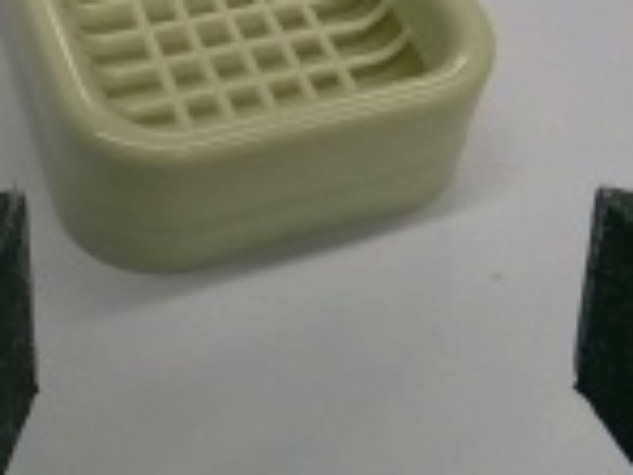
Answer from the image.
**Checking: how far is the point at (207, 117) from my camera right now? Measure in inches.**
~7.0 in.

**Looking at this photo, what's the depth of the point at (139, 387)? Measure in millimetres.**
~161 mm.

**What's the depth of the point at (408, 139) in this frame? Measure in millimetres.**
~173 mm.

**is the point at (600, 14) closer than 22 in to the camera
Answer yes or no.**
Yes.

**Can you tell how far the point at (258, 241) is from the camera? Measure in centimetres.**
~17.8 cm.

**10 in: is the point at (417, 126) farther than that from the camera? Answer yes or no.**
No.

